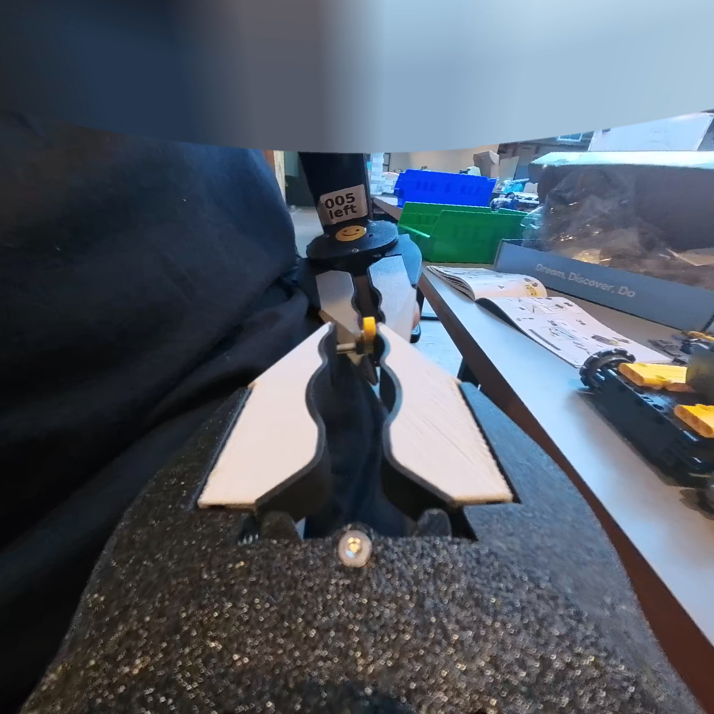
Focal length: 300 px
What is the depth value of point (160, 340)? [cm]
Maybe 14.0 centimeters.

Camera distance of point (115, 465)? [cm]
That's 12.7 centimeters.

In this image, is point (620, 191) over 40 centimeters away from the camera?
Yes.

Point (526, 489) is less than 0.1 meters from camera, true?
Yes.

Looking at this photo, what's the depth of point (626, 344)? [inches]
The depth is 13.7 inches.

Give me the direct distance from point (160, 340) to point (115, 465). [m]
About 0.056 meters apart.

